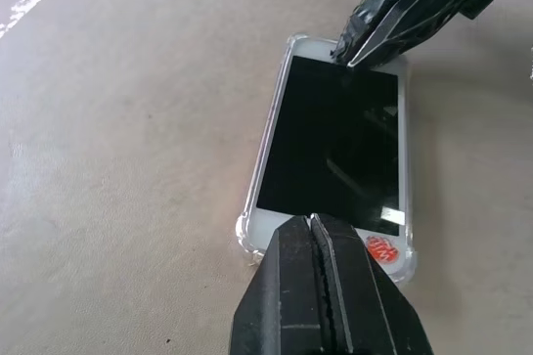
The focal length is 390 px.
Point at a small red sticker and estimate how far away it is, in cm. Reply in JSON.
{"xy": [382, 249], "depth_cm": 12.9}
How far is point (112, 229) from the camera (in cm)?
13.6
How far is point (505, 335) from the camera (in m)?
0.124
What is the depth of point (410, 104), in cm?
17.8
